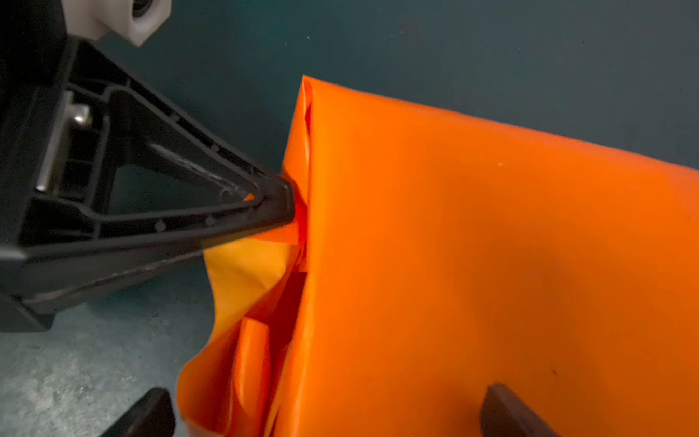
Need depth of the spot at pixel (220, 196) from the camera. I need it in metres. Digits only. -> 0.123
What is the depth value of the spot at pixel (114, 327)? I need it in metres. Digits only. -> 0.152
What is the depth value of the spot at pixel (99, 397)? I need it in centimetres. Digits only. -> 14.3
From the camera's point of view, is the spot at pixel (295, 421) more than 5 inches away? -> nope
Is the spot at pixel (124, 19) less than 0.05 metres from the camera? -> nope
